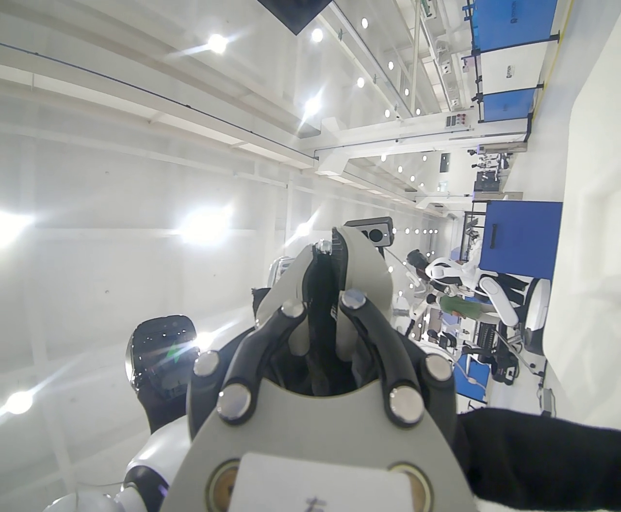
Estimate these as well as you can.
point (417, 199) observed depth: 6.98 m
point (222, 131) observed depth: 2.88 m
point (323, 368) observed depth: 0.10 m
